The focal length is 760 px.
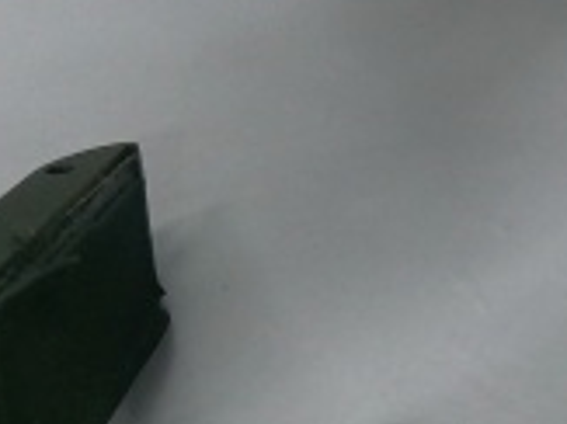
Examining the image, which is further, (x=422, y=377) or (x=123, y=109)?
(x=123, y=109)

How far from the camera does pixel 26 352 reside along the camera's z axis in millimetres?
70

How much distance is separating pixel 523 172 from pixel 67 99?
6.9 cm

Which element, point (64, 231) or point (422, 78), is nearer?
point (64, 231)

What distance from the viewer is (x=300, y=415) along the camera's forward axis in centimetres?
9.6

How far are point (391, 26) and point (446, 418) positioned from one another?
2.41 inches

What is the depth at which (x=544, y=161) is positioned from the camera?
10.6 cm

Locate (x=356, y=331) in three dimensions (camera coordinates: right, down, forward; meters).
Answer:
(0.010, 0.016, 0.099)

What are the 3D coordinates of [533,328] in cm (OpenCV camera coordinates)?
(3.3, 1.5, 9.6)

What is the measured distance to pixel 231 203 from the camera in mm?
110

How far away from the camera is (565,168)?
105mm

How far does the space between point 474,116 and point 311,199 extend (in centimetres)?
2.8

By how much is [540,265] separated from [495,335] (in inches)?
0.46

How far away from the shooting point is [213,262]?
106 millimetres

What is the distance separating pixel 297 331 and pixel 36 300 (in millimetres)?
39

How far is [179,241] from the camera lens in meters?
0.108

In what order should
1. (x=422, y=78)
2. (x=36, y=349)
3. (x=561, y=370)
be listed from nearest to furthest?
(x=36, y=349) → (x=561, y=370) → (x=422, y=78)

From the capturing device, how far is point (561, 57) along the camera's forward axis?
11.2 cm

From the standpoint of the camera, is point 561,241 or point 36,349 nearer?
point 36,349

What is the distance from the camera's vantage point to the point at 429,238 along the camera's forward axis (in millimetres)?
103

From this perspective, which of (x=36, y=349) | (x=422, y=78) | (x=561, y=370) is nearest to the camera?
(x=36, y=349)

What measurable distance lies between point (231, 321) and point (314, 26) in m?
0.049

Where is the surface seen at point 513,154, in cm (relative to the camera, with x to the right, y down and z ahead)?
(3.4, -0.8, 10.7)
